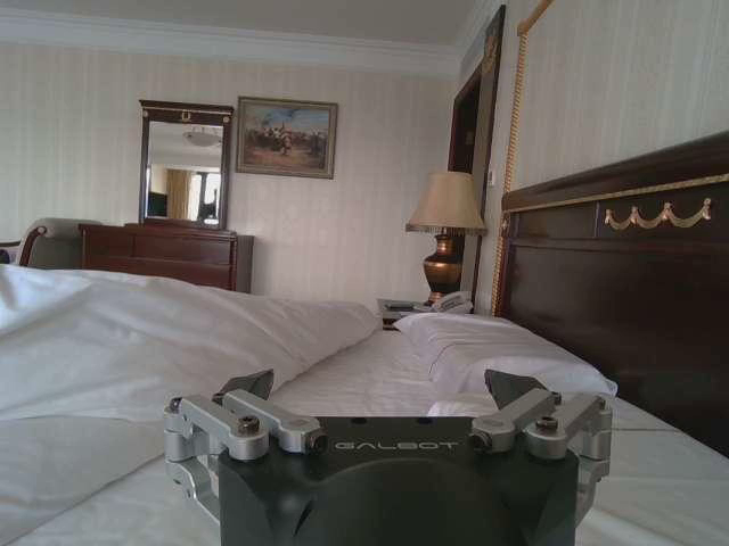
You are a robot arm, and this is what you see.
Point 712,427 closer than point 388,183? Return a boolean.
true

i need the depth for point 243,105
3.57m

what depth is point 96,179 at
3.63m

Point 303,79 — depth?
3.56m

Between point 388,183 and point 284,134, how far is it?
0.93m

